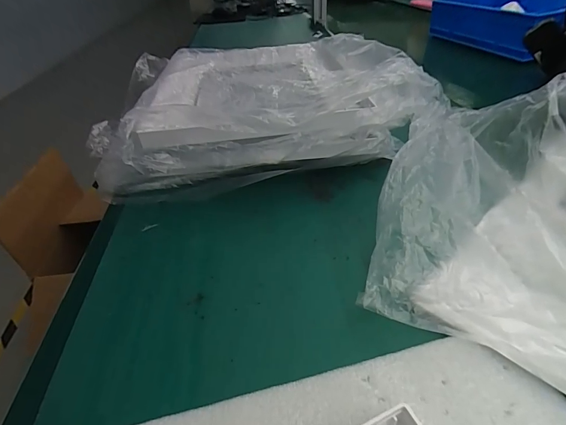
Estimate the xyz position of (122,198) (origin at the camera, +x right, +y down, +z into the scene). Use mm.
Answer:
(-180, -16, 372)

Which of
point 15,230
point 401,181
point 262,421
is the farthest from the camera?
point 15,230

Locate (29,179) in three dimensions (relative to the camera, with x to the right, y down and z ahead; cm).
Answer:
(-80.1, -10.3, 105.1)

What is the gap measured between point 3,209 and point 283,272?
111.5 centimetres

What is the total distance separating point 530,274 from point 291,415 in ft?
0.63

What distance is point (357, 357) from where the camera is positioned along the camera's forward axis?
211 millimetres

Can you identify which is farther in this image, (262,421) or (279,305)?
(279,305)

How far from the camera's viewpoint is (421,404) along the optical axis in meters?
0.18

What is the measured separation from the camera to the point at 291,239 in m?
0.31

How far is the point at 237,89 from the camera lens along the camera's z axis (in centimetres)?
47.5

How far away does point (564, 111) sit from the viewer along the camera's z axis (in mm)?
300

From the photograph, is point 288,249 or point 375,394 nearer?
point 375,394

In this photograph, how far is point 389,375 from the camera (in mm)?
200

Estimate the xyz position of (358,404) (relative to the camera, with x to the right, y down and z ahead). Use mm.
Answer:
(43, 109, 189)

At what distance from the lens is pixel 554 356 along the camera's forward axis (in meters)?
0.19

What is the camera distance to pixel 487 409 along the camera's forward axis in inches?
7.09

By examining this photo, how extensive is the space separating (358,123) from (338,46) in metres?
0.23

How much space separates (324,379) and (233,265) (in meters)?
0.13

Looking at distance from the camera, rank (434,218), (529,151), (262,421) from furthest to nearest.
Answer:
(529,151) → (434,218) → (262,421)

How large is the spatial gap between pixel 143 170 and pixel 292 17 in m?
1.28

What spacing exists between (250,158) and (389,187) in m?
0.14

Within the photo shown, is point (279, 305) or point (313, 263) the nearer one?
point (279, 305)

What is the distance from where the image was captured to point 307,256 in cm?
29.6
